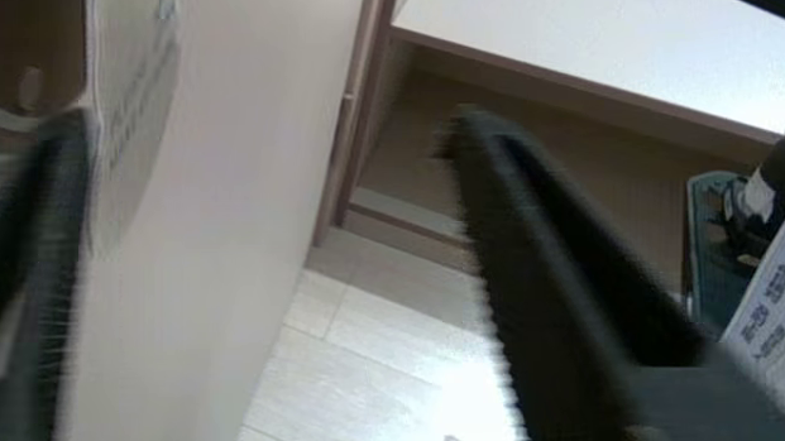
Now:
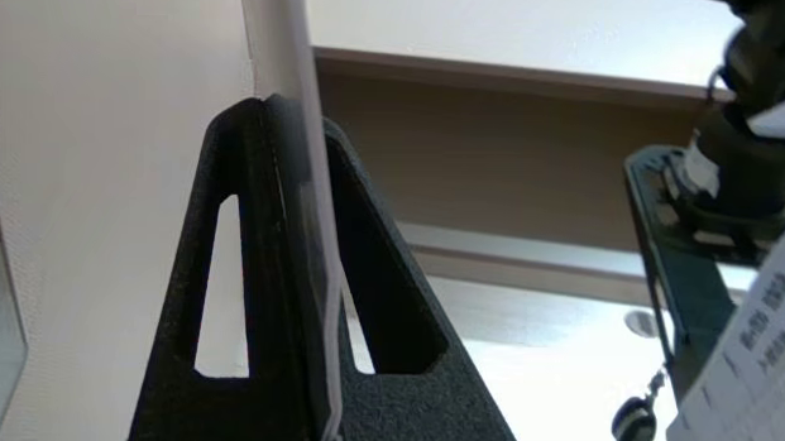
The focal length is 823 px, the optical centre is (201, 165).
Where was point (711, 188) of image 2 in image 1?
[763, 213]
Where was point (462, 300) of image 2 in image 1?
hidden
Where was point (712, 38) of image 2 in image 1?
out of view
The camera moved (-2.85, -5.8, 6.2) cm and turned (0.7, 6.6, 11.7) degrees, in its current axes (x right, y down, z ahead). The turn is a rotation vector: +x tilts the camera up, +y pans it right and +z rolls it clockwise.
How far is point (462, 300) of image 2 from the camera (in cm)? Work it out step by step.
In image 1: hidden, so can't triangulate
Depth ≈ 137.1 cm
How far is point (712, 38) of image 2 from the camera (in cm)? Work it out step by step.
In image 1: out of view, so can't triangulate
Depth ≈ 124.9 cm
